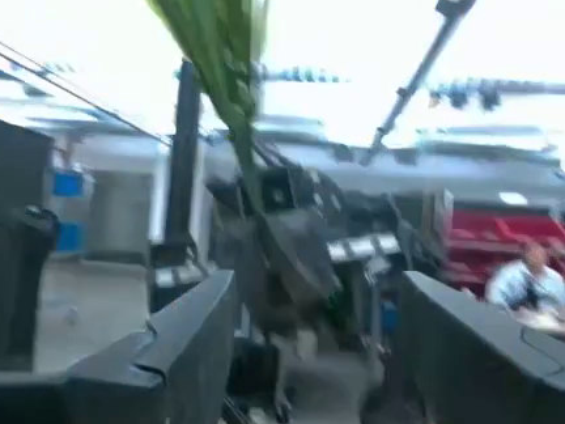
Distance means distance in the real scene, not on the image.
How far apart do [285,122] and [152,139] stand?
1.543m

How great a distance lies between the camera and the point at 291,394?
9.892 feet

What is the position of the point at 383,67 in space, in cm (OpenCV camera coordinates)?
(82.1, -117.1, 344.1)

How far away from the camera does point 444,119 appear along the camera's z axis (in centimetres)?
448.6

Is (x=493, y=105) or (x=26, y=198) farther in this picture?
(x=493, y=105)

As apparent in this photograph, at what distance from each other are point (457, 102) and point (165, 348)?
476.1cm

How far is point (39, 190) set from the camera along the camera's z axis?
2.711 m

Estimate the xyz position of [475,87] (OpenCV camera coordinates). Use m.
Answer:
(1.846, -1.196, 4.062)

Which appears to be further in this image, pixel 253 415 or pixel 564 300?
pixel 564 300

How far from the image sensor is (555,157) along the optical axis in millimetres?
4584

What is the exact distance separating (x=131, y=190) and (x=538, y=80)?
13.913 feet

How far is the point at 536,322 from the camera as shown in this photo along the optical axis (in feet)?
9.268

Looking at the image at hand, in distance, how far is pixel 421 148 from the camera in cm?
466.0

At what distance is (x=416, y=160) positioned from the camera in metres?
4.659

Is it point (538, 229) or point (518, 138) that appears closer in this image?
point (538, 229)

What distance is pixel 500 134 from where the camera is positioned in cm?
457.8

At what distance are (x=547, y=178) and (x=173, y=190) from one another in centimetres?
499.2
